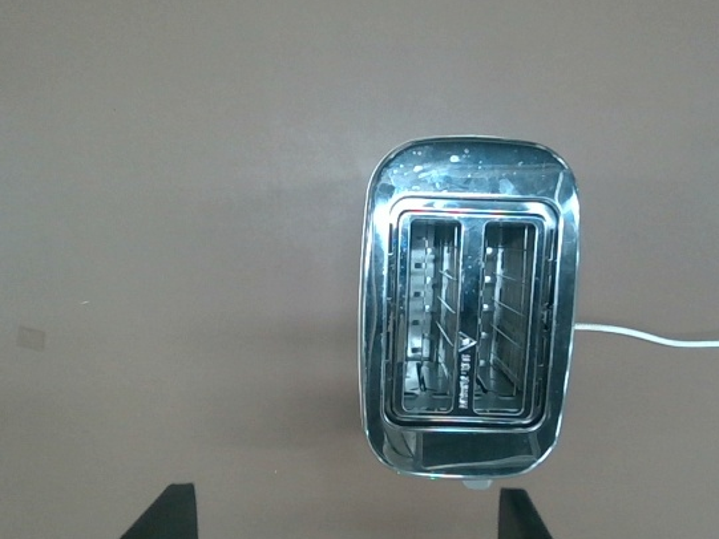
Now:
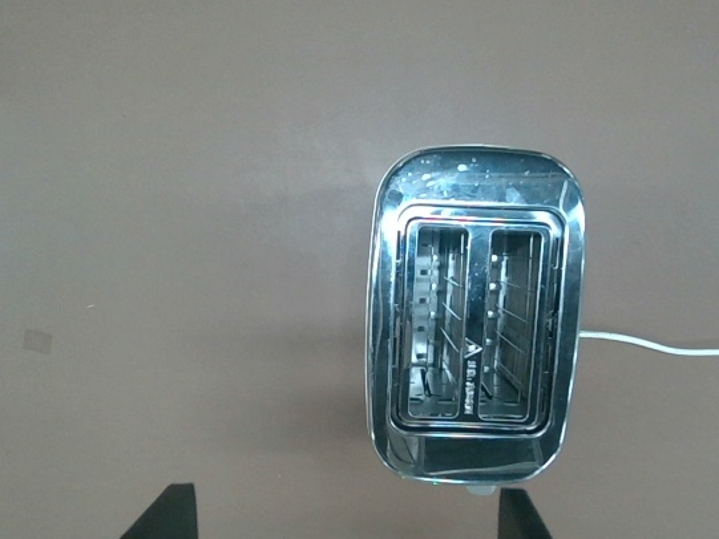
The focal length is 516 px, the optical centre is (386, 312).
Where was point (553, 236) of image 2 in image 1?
[547, 228]
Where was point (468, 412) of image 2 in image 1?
[463, 406]
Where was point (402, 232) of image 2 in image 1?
[393, 225]
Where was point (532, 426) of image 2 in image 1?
[527, 420]
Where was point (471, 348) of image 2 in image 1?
[465, 342]
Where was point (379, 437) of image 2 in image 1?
[373, 432]
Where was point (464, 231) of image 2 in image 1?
[457, 223]
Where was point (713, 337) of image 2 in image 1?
[711, 329]
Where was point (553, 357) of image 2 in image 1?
[548, 350]
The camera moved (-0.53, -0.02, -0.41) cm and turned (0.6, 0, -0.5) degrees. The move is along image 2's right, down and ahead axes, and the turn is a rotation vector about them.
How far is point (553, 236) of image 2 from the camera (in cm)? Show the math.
In image 1: (547, 228)
Lens distortion: small
Without the rotation = (547, 228) rotated by (-0.6, 0, 0.5) degrees = (547, 235)
Parallax in x = 547 - 553 = -6 px, too small to triangulate
Depth by eye ≈ 36.3 cm
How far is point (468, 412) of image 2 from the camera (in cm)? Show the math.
In image 1: (463, 406)
Lens distortion: small
Without the rotation = (463, 406) rotated by (-0.6, 0, 0.5) degrees = (462, 412)
Parallax in x = 462 - 468 = -6 px, too small to triangulate
Depth by eye ≈ 38.2 cm
